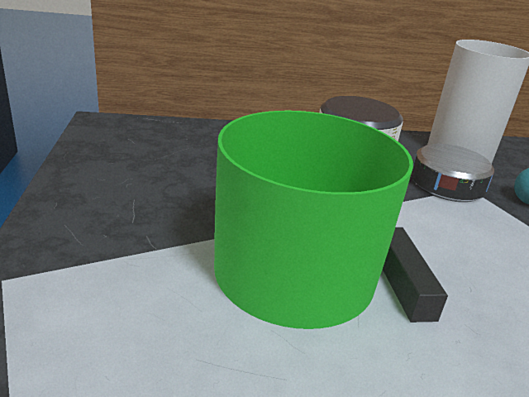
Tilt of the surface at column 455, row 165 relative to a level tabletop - 0 deg
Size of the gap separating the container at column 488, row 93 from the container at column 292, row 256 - 25.3 centimetres
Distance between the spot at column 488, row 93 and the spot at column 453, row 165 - 11.0 centimetres
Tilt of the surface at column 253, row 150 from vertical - 1 deg
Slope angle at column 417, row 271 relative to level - 0 deg
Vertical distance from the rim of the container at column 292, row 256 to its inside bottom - 11.0 centimetres
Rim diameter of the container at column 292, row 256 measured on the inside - 13.3 centimetres
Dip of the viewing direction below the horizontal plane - 30 deg
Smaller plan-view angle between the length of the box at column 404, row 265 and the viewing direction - 11 deg
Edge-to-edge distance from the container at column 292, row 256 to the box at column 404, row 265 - 0.9 centimetres
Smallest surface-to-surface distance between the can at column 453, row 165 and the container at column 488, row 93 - 2.5 centimetres
